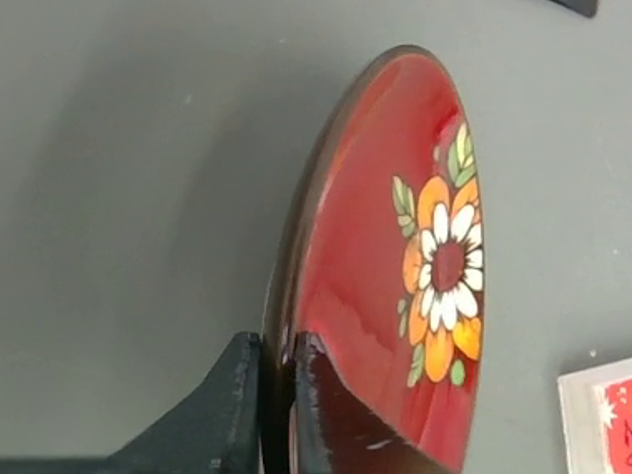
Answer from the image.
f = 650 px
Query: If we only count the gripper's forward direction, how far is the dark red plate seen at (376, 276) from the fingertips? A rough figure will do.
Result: 30 mm
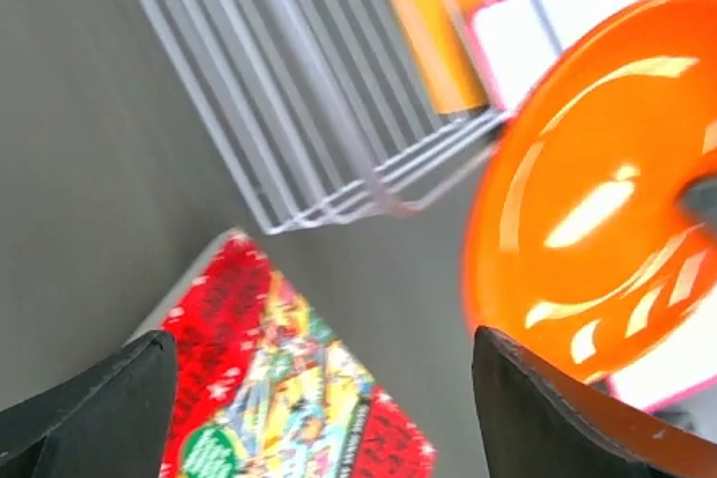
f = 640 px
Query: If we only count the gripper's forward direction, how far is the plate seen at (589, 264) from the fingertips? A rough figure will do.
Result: 82 mm
